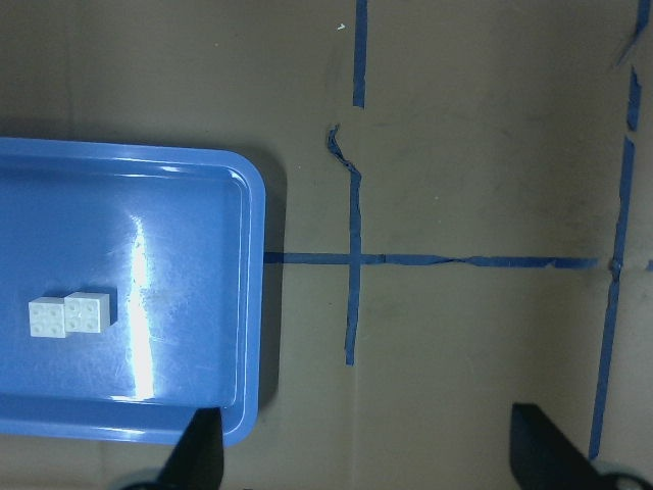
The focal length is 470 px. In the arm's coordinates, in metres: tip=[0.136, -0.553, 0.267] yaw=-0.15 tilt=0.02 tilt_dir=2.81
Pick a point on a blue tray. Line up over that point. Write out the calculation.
Blue tray: pixel (153, 227)
Where the gripper would land: (349, 281)
Error right in the picture ≈ -0.177 m
Error up in the picture ≈ 0.052 m
Picture right, in the arm's axes = (cos(yaw), sin(yaw)) = (cos(-0.15), sin(-0.15)) = (0.989, -0.149)
Picture up, in the arm's axes = (-sin(yaw), cos(yaw)) = (0.149, 0.989)
Move = error right × picture right + error up × picture up = -0.177 × (0.989, -0.149) + 0.052 × (0.149, 0.989) = (-0.167, 0.078) m
Target = tip + move = (0.136, -0.553) + (-0.167, 0.078) = (-0.031, -0.475) m
Distance to move = √((-0.167)² + 0.078²) = 0.184 m
Lined up before moving (within 0.02 m)? 0.184 ≥ 0.02, so no
